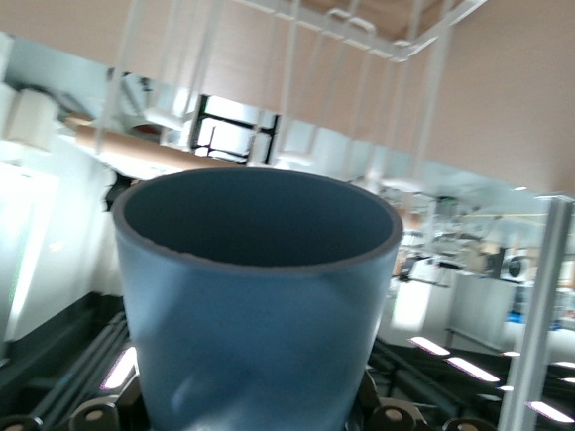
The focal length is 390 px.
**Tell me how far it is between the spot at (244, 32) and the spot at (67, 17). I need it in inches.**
9 inches

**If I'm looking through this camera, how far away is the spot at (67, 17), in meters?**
0.45 meters

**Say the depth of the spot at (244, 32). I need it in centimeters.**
40 centimeters

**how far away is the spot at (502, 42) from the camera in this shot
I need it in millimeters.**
326 millimeters

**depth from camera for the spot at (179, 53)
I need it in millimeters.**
474 millimeters

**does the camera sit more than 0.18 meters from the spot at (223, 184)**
no

